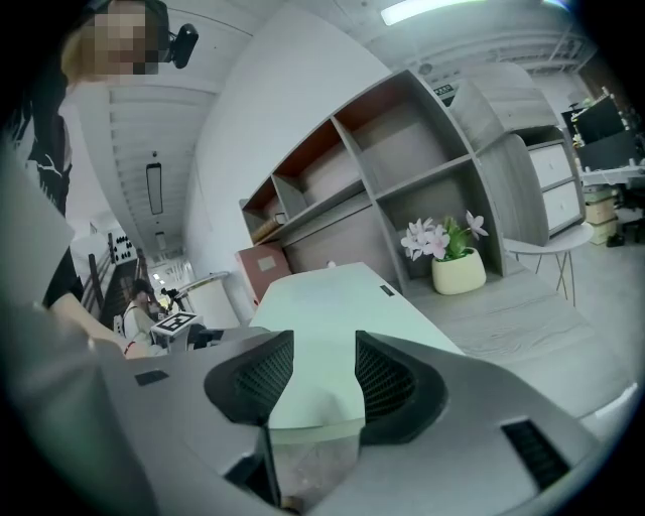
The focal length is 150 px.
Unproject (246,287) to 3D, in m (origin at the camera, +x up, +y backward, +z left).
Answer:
(-0.273, -1.309, 0.706)

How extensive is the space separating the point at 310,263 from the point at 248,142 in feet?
2.827

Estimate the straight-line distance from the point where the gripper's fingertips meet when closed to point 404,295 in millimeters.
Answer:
343

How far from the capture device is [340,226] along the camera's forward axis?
57.4 centimetres

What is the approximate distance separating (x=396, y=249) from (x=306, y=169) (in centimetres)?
48.2

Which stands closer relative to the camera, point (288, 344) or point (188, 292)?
point (288, 344)

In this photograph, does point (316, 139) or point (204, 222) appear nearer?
point (316, 139)

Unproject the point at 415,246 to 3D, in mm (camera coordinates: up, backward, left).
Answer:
(28, -331, -222)

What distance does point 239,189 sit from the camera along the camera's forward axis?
94.9 cm

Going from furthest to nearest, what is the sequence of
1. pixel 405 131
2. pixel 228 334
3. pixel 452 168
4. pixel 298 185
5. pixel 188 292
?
pixel 188 292 > pixel 298 185 > pixel 405 131 > pixel 452 168 > pixel 228 334

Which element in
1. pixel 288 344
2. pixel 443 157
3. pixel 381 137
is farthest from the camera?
pixel 381 137

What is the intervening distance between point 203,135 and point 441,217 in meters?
2.288

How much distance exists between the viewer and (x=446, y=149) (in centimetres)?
29.9

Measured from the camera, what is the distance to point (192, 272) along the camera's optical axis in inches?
124.52

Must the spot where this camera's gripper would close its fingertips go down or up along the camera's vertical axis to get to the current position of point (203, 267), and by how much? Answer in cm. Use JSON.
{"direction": "down", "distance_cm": 11.1}

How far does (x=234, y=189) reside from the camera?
98.6 centimetres

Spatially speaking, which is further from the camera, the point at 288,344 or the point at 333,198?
the point at 333,198

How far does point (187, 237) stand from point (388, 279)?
367.1 centimetres

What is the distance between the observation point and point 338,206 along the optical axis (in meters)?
0.538

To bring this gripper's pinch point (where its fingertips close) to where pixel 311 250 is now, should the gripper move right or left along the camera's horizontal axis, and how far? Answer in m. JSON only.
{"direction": "left", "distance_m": 0.043}

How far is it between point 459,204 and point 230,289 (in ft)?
6.689

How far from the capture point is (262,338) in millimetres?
91

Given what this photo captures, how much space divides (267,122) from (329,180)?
0.557 m

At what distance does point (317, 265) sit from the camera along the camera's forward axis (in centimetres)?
69.8

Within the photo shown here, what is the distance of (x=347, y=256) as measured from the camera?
0.599 metres

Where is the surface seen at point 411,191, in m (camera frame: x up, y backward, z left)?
(0.193, -0.386, -0.258)

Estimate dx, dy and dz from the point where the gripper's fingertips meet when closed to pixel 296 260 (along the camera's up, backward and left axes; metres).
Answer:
(0.041, -0.662, 0.126)
